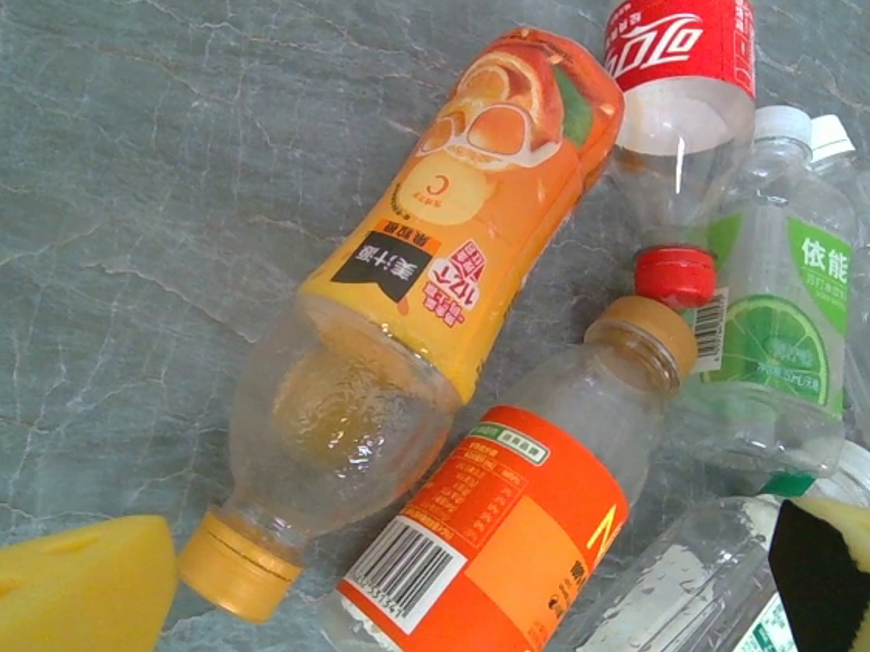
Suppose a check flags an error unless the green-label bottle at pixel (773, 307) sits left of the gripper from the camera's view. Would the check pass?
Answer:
No.
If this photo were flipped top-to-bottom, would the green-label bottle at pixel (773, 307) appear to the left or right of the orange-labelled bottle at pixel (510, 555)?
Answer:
Right.
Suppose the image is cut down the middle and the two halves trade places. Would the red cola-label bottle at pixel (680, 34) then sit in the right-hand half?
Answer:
No.
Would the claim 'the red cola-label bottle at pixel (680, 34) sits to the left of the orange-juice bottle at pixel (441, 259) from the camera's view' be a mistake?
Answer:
Yes.
